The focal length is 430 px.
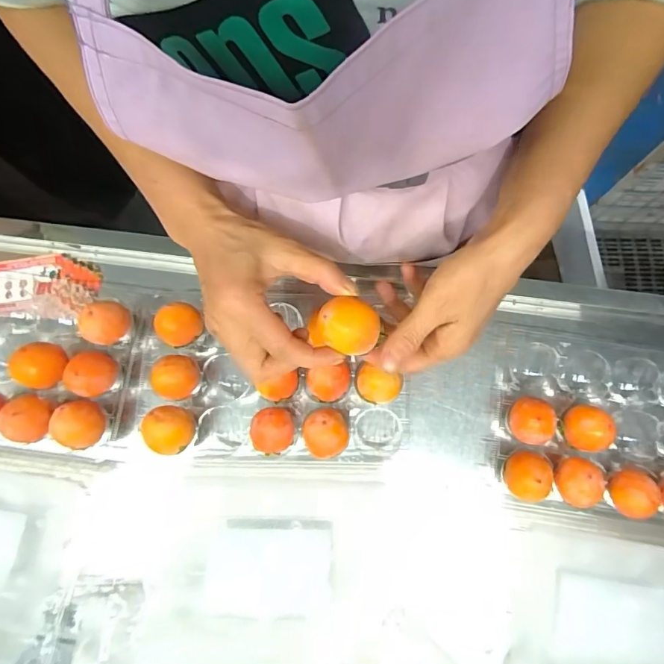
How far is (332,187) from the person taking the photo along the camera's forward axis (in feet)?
0.735

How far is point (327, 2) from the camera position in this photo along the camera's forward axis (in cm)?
17.9

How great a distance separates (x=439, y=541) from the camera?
372 millimetres

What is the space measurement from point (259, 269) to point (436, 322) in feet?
0.384

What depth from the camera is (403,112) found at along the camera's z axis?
0.202 meters

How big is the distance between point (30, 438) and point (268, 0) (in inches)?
14.87

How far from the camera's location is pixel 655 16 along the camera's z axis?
0.239m

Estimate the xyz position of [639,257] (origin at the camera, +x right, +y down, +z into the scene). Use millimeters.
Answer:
(916, -221, 1176)

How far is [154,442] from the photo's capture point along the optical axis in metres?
0.366

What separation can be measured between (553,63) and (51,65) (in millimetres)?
331

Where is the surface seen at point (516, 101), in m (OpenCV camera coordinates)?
(0.096, -0.119, 0.209)

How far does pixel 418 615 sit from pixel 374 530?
7.7 centimetres

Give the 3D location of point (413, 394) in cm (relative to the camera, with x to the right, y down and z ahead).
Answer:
(8.0, 5.9, 40.2)

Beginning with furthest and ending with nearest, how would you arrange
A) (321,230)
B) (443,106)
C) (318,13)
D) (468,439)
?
(468,439), (321,230), (443,106), (318,13)

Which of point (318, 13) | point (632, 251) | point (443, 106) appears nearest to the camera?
point (318, 13)

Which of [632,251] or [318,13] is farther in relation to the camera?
[632,251]

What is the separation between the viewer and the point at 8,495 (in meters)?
0.408

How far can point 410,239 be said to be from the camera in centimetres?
34.2

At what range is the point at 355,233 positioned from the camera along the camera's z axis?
33.4 cm

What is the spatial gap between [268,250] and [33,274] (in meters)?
0.298

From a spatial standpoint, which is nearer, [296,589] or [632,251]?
[296,589]

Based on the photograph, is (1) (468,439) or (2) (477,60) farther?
(1) (468,439)

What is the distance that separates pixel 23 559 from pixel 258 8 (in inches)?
17.66
